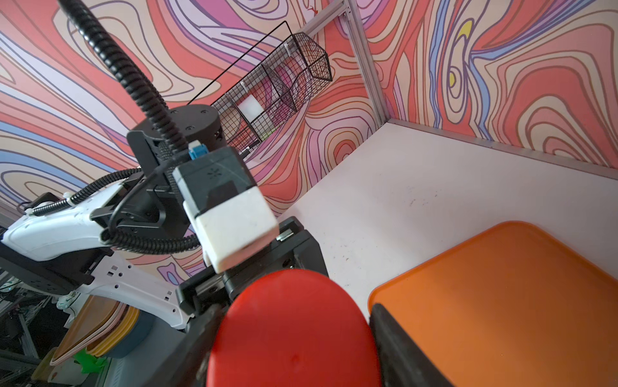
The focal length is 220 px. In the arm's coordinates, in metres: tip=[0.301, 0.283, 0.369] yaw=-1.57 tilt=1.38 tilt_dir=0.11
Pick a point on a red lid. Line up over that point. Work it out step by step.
Red lid: pixel (294, 336)
Going straight down, the gripper lands at: (299, 316)
Offset right in the image ≈ 0.005 m, ignoring height (the point only appears left of the landing spot because of the viewpoint)
Offset up in the image ≈ -0.012 m
Image right, in the arm's axes = (cos(yaw), sin(yaw)) = (cos(-1.57), sin(-1.57)) = (0.001, -1.000)
Image up, in the arm's axes = (-sin(yaw), cos(yaw)) = (1.000, 0.001)
Move = offset right · image right + offset up · image up = 0.005 · (0.001, -1.000) + (-0.012) · (1.000, 0.001) = (-0.012, -0.005) m
New position = tip + move = (0.301, 0.283) + (-0.012, -0.005) = (0.289, 0.278) m
Length of the move = √((-0.012)² + (-0.005)²) = 0.013 m
Lined up to begin with (within 0.02 m)? 0.013 < 0.02, so yes
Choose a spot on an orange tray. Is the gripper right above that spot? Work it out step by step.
Orange tray: pixel (507, 309)
Going straight down, the gripper lands at: (299, 316)
Offset right in the image ≈ 0.168 m
Offset up in the image ≈ 0.111 m
Image right, in the arm's axes = (cos(yaw), sin(yaw)) = (cos(-1.57), sin(-1.57)) = (0.001, -1.000)
Image up, in the arm's axes = (-sin(yaw), cos(yaw)) = (1.000, 0.001)
Move = offset right · image right + offset up · image up = 0.168 · (0.001, -1.000) + 0.111 · (1.000, 0.001) = (0.111, -0.168) m
New position = tip + move = (0.301, 0.283) + (0.111, -0.168) = (0.412, 0.115) m
Length of the move = √(0.111² + (-0.168)²) = 0.201 m
Lined up (within 0.02 m)? 0.201 ≥ 0.02, so no
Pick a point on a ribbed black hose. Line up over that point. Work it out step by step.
Ribbed black hose: pixel (95, 188)
Going straight down, the gripper lands at: (299, 316)
Offset right in the image ≈ -0.256 m
Offset up in the image ≈ 0.165 m
Image right, in the arm's axes = (cos(yaw), sin(yaw)) = (cos(-1.57), sin(-1.57)) = (0.001, -1.000)
Image up, in the arm's axes = (-sin(yaw), cos(yaw)) = (1.000, 0.001)
Move = offset right · image right + offset up · image up = -0.256 · (0.001, -1.000) + 0.165 · (1.000, 0.001) = (0.165, 0.256) m
New position = tip + move = (0.301, 0.283) + (0.165, 0.256) = (0.466, 0.539) m
Length of the move = √(0.165² + 0.256²) = 0.305 m
Lined up to begin with (within 0.02 m)? 0.305 ≥ 0.02, so no
